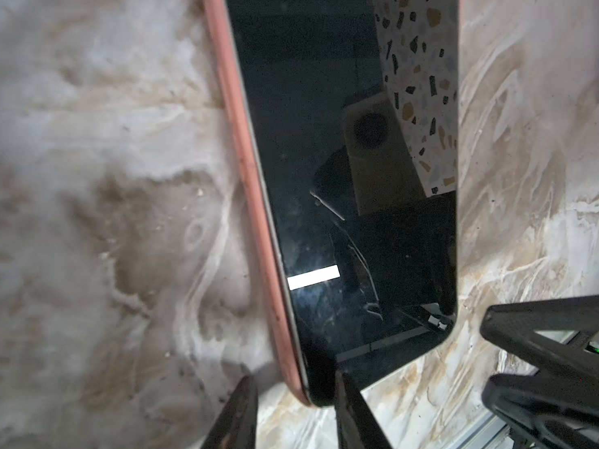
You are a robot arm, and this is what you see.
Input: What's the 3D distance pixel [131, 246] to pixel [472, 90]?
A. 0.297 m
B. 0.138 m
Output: B
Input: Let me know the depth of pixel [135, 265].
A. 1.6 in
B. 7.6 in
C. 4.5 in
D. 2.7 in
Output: D
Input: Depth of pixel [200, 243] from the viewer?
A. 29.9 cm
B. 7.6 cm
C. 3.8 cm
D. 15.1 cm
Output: B
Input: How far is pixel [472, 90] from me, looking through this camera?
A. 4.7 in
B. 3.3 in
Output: A
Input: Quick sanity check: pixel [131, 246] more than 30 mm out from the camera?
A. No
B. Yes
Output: B
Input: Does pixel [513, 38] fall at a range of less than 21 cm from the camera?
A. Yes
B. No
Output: A
